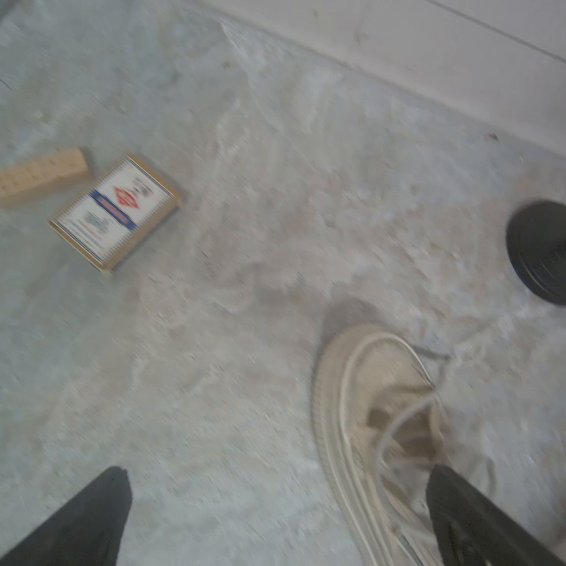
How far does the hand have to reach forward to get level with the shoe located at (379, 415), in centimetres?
12.5 centimetres.

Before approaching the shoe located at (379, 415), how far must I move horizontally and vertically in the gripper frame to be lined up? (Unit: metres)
Right 0.081 metres, down 0.108 metres.

